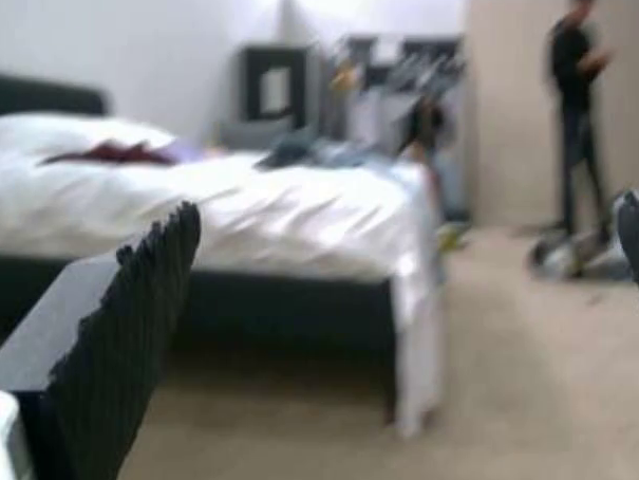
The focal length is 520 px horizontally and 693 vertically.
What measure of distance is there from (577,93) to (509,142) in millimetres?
1187

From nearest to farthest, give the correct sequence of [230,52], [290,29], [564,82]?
[564,82]
[230,52]
[290,29]

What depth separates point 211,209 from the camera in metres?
1.644

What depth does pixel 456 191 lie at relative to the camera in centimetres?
527.9

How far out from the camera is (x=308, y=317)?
163.5cm

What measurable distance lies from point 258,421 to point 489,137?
4.353 meters

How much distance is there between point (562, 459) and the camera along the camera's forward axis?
139.3cm

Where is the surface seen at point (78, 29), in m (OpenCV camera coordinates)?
(-1.424, -0.952, 3.209)

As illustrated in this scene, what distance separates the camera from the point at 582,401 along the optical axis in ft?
5.576

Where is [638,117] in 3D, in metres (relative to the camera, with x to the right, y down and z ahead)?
(3.115, -0.893, 4.683)

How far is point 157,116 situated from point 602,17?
4.151 metres

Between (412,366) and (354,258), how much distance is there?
11.62 inches

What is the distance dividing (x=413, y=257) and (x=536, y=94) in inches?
167.97

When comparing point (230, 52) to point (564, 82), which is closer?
point (564, 82)

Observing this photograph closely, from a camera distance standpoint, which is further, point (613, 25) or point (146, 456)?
point (613, 25)

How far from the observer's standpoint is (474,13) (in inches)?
207.06

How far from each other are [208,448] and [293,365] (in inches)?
21.93

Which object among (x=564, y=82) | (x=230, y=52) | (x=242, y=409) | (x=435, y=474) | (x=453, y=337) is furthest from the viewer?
(x=230, y=52)

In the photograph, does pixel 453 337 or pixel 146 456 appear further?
pixel 453 337

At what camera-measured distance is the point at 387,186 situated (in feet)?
5.260

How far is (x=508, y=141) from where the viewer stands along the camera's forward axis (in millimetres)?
5236

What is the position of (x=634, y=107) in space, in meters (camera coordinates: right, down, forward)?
(3.080, -0.973, 4.695)

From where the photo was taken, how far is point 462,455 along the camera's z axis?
142.7cm
